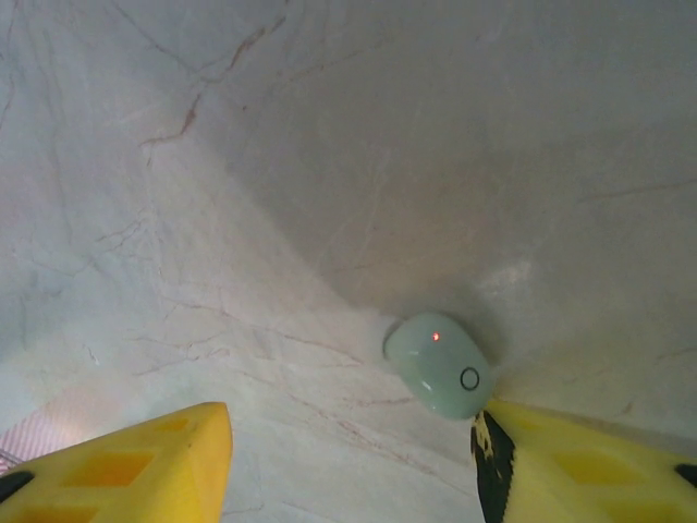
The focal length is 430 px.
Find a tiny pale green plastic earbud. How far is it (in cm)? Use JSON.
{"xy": [431, 353], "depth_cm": 8.2}
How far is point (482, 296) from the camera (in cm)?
7.9
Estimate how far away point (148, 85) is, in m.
0.097
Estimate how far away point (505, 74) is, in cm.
6.0
